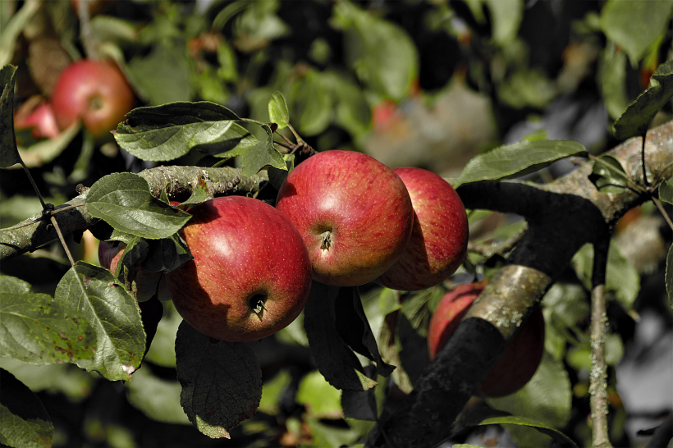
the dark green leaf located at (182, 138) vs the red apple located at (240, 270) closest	the red apple
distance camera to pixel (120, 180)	15 inches
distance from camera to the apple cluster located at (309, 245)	16 inches
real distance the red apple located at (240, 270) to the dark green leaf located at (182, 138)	4 inches
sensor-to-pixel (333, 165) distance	16 inches
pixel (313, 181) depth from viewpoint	16 inches
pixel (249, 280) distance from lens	15 inches
